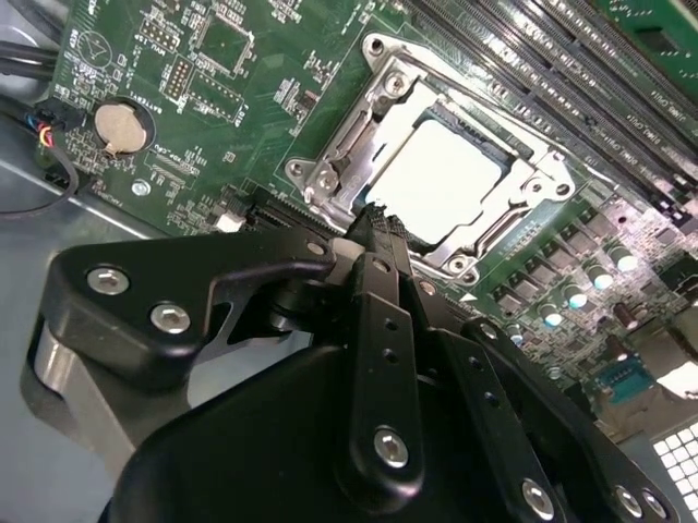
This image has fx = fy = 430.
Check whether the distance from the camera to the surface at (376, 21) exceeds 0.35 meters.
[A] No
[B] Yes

A

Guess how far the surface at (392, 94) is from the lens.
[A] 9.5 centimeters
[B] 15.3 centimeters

B

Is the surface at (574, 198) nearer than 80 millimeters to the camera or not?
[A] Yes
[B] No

B

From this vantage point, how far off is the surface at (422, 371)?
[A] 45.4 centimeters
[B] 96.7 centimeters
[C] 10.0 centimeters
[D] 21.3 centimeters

C

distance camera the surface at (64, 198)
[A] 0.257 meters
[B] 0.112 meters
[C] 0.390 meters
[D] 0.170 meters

D

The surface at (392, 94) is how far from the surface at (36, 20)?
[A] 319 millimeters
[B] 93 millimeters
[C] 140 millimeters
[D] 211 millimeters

C

